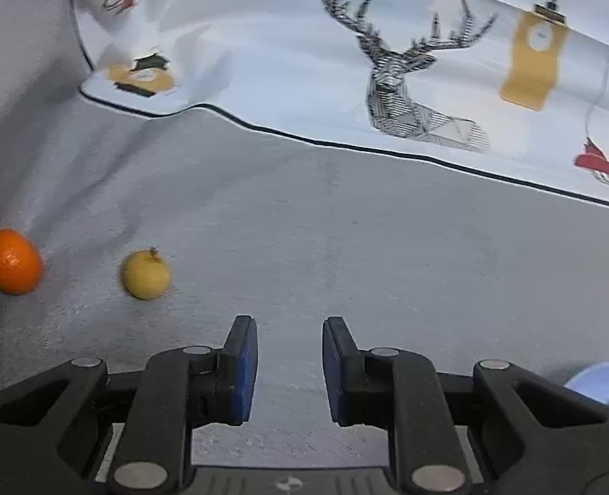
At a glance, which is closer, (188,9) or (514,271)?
(514,271)

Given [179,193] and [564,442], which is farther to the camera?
[179,193]

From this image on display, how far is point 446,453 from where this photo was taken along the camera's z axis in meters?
0.069

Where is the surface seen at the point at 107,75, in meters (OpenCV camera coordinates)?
(-0.164, -0.140, 0.381)

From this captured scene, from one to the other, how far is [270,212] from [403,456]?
28.8 centimetres

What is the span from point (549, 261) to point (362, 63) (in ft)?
0.844

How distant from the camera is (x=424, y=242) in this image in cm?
37.3

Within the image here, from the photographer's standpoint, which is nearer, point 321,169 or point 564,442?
point 564,442

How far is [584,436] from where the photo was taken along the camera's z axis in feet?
0.219

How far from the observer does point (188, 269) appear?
306 millimetres

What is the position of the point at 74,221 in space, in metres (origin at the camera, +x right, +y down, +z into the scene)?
(-0.148, -0.015, 0.304)

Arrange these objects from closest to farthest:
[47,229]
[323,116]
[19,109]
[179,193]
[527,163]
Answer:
[19,109] → [47,229] → [179,193] → [323,116] → [527,163]

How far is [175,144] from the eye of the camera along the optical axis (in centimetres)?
35.6

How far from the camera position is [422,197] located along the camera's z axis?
399 millimetres

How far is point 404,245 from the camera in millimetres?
366

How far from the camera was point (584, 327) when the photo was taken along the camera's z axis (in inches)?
14.32

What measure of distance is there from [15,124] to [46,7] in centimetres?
7.4

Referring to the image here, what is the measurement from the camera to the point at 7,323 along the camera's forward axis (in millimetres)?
253

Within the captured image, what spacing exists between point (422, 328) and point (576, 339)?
0.140 m

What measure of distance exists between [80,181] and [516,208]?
357 millimetres

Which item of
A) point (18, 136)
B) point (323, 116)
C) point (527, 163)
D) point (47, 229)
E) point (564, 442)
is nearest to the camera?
point (564, 442)

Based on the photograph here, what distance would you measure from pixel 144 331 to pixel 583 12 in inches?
20.95

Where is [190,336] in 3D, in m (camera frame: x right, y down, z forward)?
(-0.064, 0.051, 0.282)
